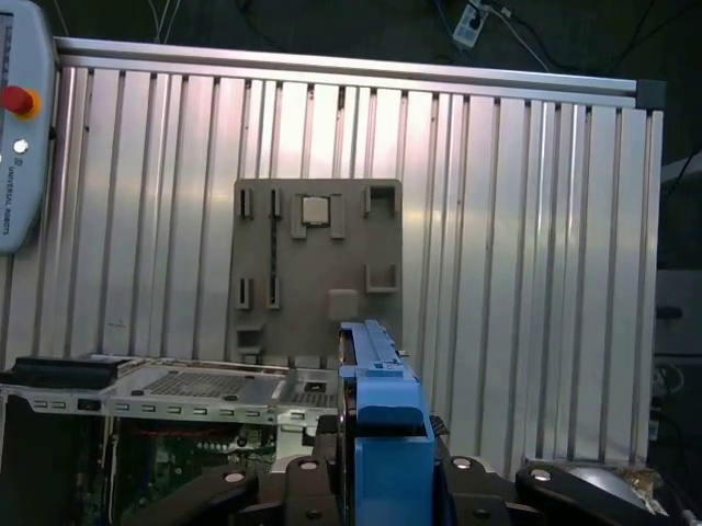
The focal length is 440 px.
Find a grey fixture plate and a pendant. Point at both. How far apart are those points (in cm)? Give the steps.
Grey fixture plate: pixel (318, 263), depth ~ 53.4 cm
Pendant: pixel (22, 121), depth ~ 50.0 cm
Difference in the image plane ~ 38.1 cm
Depth difference = 53.4 - 50.0 = 3.4 cm
Distance = sqrt(difference in the image plane**2 + depth difference**2) = sqrt(38.1**2 + 3.4**2) = 38.3 cm
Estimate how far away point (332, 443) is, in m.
0.135
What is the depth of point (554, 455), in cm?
54.3
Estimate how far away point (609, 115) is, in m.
0.555
